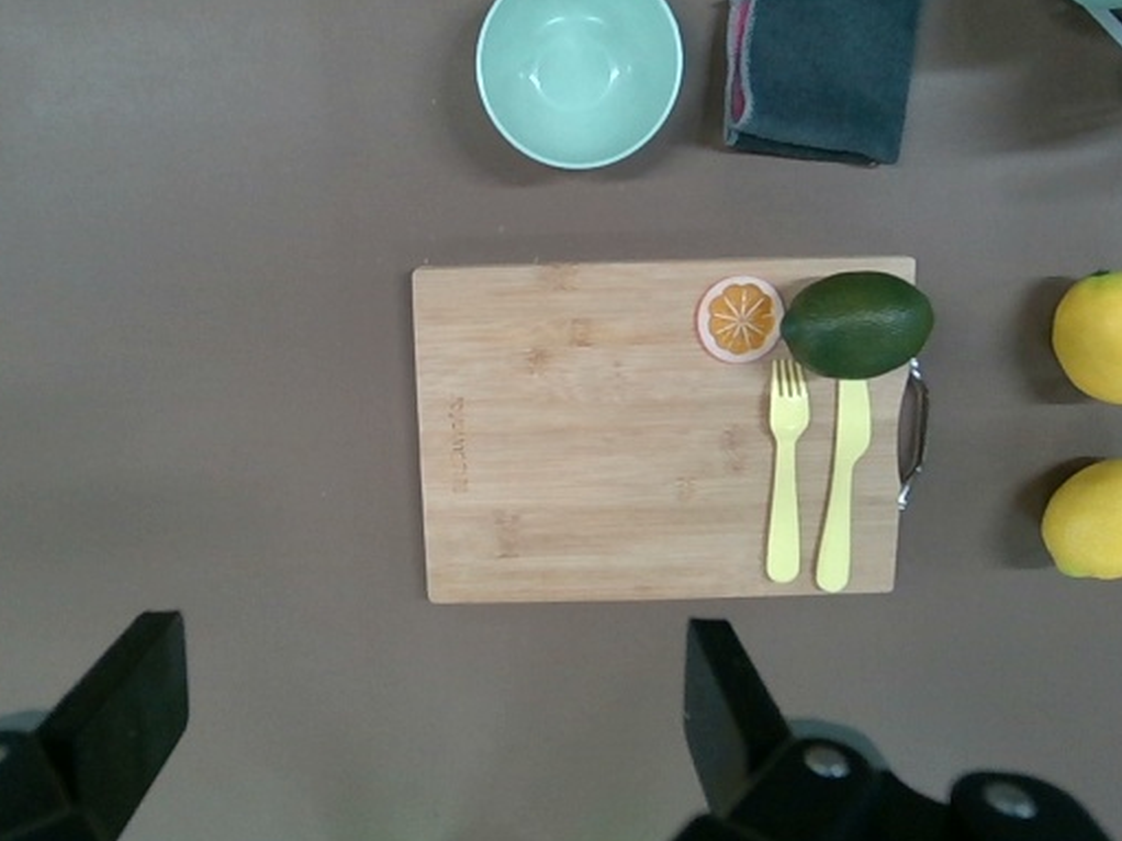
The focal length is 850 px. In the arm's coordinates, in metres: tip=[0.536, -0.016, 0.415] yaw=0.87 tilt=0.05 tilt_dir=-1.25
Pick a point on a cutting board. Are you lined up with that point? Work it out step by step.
Cutting board: pixel (598, 455)
Going straight down, the gripper lands at: (494, 320)
Gap right in the picture ≈ 0.069 m
Gap up in the picture ≈ -0.094 m
Picture right, in the arm's axes = (cos(yaw), sin(yaw)) = (cos(0.87), sin(0.87)) = (0.645, 0.764)
Picture up, in the arm's axes = (-sin(yaw), cos(yaw)) = (-0.764, 0.645)
Move = gap right × picture right + gap up × picture up = 0.069 × (0.645, 0.764) + (-0.094) × (-0.764, 0.645) = (0.116, -0.008) m
New position = tip + move = (0.536, -0.016) + (0.116, -0.008) = (0.652, -0.024) m
Length of the move = √(0.116² + (-0.008)²) = 0.116 m
Lined up (within 0.02 m)? 0.116 ≥ 0.02, so no
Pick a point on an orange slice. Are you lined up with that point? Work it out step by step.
Orange slice: pixel (741, 312)
Going straight down, the gripper lands at: (494, 320)
Gap right in the picture ≈ 0.161 m
Gap up in the picture ≈ 0.003 m
Picture right, in the arm's axes = (cos(yaw), sin(yaw)) = (cos(0.87), sin(0.87)) = (0.645, 0.764)
Picture up, in the arm's axes = (-sin(yaw), cos(yaw)) = (-0.764, 0.645)
Move = gap right × picture right + gap up × picture up = 0.161 × (0.645, 0.764) + 0.003 × (-0.764, 0.645) = (0.102, 0.125) m
New position = tip + move = (0.536, -0.016) + (0.102, 0.125) = (0.638, 0.109) m
Length of the move = √(0.102² + 0.125²) = 0.161 m
Lined up (within 0.02 m)? 0.161 ≥ 0.02, so no
